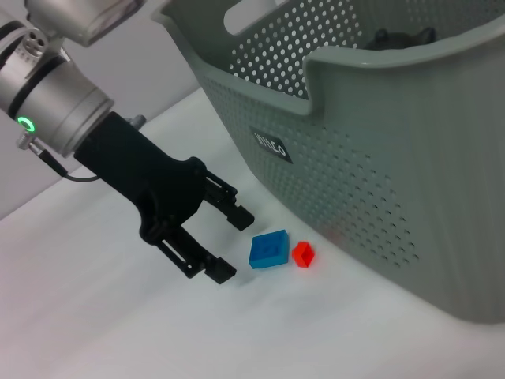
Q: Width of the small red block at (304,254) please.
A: roughly 1.7 cm
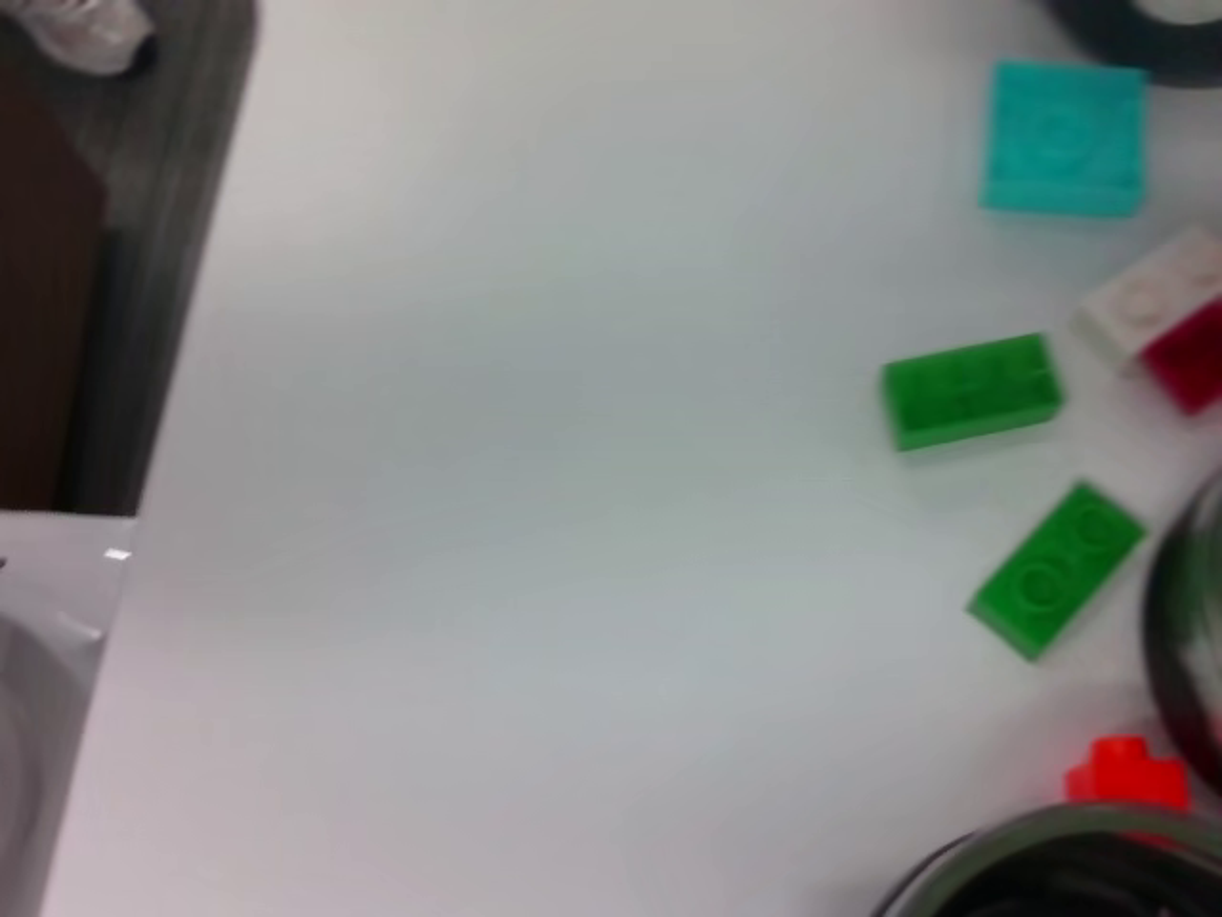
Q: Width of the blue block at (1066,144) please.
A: roughly 3.1 cm
